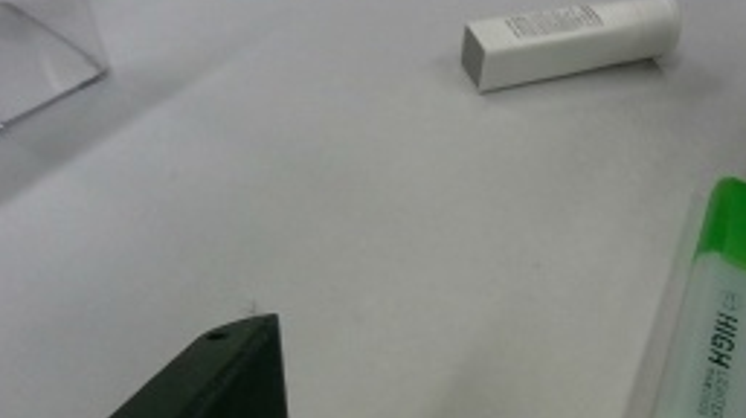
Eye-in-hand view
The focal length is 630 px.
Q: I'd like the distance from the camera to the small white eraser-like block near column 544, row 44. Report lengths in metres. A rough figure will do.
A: It's about 0.24 metres away.
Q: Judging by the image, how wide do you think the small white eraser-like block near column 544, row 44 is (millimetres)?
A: I'd say 24 millimetres.
